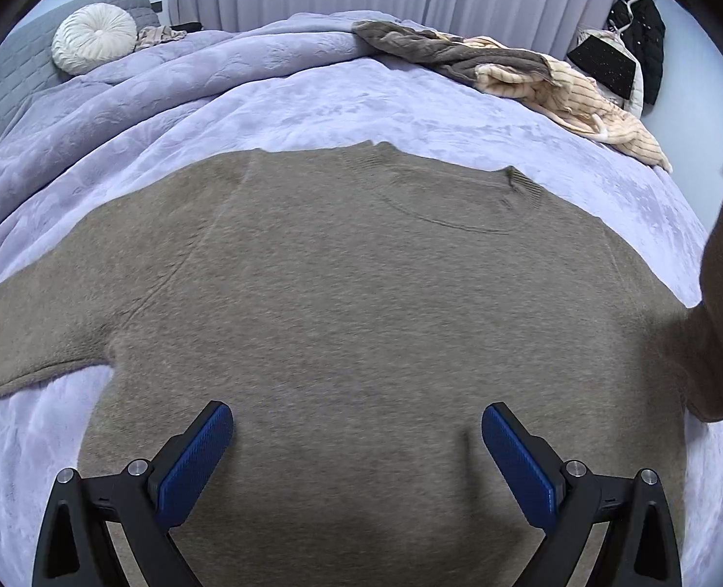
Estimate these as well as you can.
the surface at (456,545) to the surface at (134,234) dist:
26.3 cm
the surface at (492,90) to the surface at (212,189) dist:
48.0 cm
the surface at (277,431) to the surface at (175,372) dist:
5.8 cm
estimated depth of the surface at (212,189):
19.2 cm
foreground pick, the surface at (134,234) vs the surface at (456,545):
The surface at (456,545)
